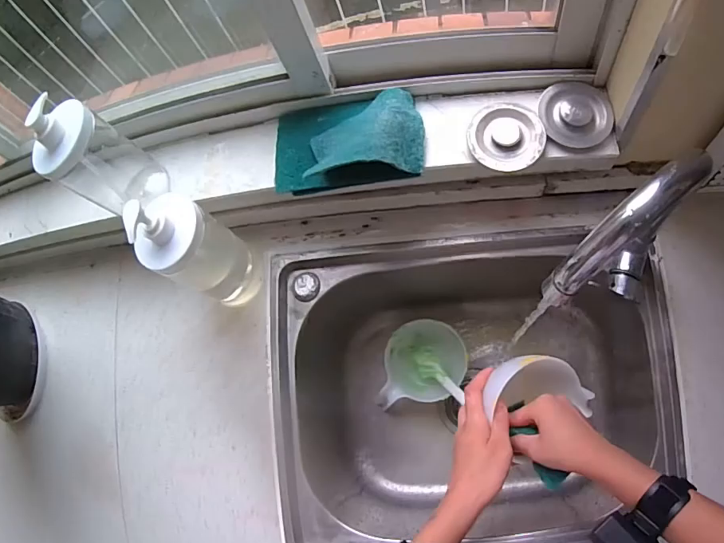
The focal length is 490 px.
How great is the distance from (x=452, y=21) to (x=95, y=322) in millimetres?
706

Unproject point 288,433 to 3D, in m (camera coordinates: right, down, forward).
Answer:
(-0.099, 0.199, 0.589)

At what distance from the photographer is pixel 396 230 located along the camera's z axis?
24.33 inches

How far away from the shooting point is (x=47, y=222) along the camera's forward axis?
2.142ft

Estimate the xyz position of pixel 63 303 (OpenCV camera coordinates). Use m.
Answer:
(-0.529, 0.050, 0.741)

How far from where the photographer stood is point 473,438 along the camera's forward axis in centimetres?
45.0

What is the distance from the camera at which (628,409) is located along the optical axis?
0.60m

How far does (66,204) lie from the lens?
63.7 cm

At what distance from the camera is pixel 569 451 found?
0.41m

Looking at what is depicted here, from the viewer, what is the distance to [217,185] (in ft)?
1.89

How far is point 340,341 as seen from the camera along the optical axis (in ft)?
2.45

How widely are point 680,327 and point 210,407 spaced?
61.5 centimetres

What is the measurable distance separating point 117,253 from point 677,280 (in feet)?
2.65

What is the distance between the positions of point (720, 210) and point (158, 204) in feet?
2.29

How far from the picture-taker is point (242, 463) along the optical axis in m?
0.59

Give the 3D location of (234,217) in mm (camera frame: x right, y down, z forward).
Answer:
(-174, -72, 648)
